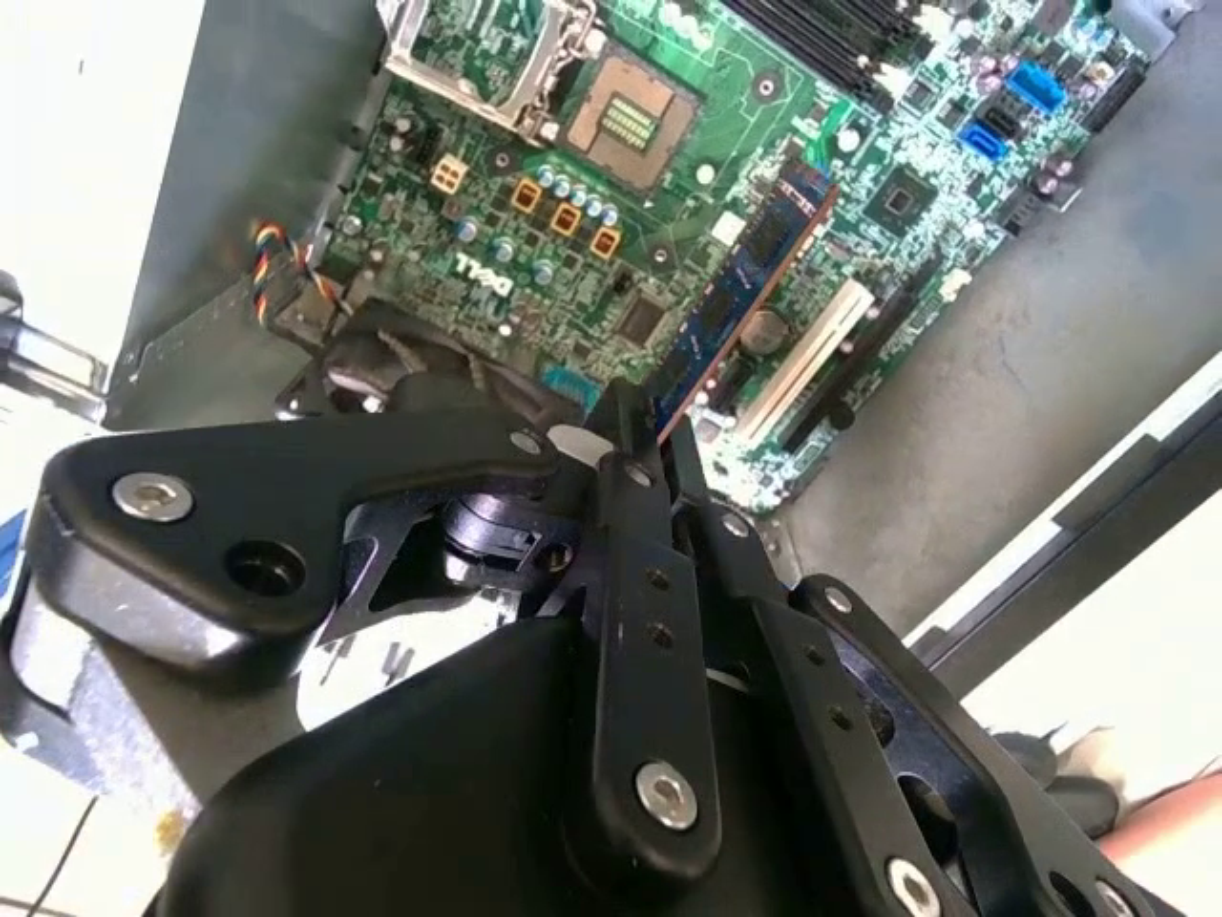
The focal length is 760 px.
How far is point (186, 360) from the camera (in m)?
0.235
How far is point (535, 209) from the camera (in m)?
0.312
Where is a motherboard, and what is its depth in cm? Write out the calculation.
Location: (715, 201)
Opposite edges: (321, 255), (988, 255)
Size in pixels = 988 - 321 = 667 px
True size ≈ 28.4 cm
Depth = focal length · true size / size in pixels = 760 · 28.4 / 667 = 32.4 cm
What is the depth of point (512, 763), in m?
0.068
